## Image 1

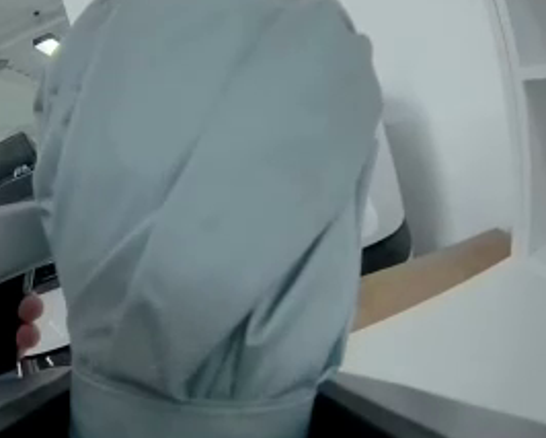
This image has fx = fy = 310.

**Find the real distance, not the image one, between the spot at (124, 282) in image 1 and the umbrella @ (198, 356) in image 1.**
~2.3cm

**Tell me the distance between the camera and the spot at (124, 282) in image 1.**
~6.1cm

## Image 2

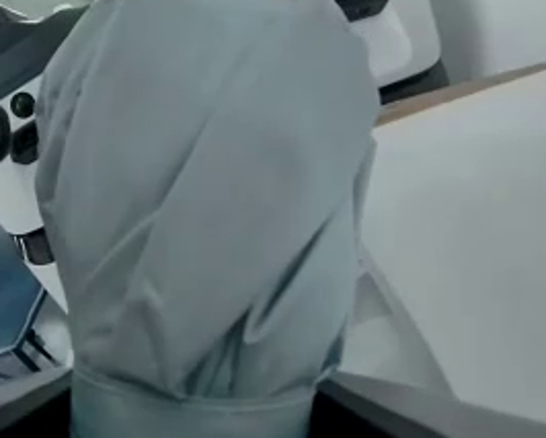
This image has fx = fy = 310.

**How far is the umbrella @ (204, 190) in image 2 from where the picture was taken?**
~6.3cm

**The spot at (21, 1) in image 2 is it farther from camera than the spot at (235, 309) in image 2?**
Yes

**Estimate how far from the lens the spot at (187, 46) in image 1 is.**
~6.3cm

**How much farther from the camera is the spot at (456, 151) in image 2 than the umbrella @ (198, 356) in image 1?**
14.8cm

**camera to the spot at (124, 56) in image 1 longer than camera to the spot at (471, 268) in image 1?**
No

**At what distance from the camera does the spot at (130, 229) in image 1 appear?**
~6.2cm

